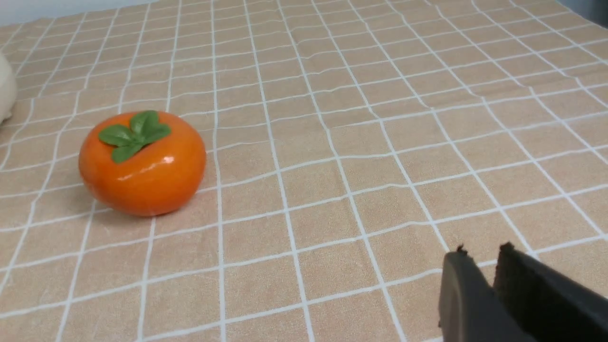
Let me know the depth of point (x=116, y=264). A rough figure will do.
29 centimeters
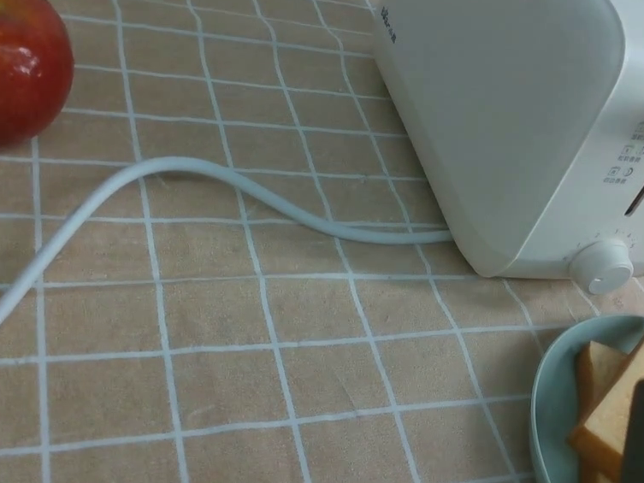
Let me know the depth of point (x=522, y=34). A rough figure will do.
36 centimeters
